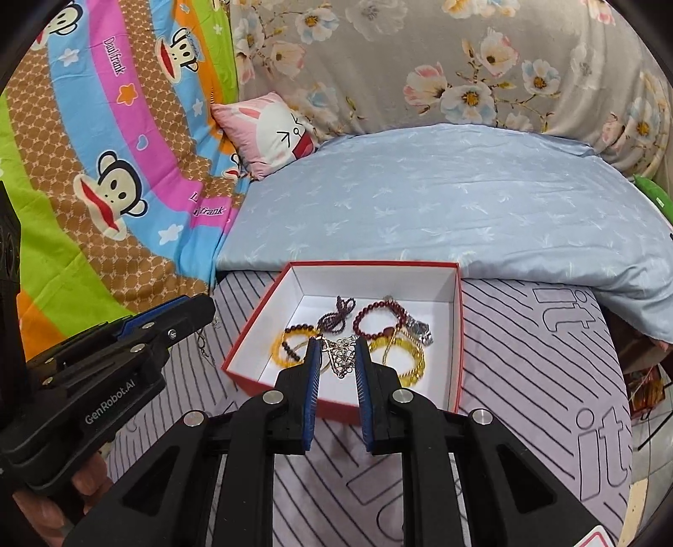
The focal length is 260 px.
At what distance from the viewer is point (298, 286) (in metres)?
0.386

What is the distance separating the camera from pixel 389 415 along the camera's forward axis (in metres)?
0.071

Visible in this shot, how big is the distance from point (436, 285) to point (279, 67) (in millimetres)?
1080

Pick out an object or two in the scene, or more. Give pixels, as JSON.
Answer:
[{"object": "silver chain", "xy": [343, 358]}, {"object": "red bracelet", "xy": [379, 320]}, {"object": "thin chain", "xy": [206, 349]}]

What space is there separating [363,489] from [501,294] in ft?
0.947

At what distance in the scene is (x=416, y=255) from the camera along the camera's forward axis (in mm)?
355

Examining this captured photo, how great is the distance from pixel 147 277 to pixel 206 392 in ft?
0.923

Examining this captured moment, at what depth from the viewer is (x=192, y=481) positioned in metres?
0.042

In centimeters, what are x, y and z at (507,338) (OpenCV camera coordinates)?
(20.0, 6.5, 25.4)

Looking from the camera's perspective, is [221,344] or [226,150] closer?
[221,344]

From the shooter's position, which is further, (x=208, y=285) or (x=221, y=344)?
(x=208, y=285)

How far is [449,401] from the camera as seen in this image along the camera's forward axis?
0.686 feet

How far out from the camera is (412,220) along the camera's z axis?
16.81 inches

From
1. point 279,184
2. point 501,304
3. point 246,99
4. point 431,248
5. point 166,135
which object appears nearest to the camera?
point 501,304

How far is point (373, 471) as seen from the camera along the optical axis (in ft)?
0.633

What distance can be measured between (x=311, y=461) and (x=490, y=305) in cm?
28.0

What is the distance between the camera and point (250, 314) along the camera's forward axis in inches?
15.59

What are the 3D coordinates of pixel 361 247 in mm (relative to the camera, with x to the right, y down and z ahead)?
(37, -55, 400)
